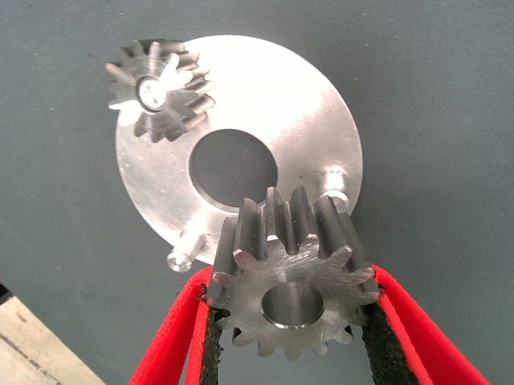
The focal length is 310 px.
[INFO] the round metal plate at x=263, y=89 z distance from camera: 14.4 cm
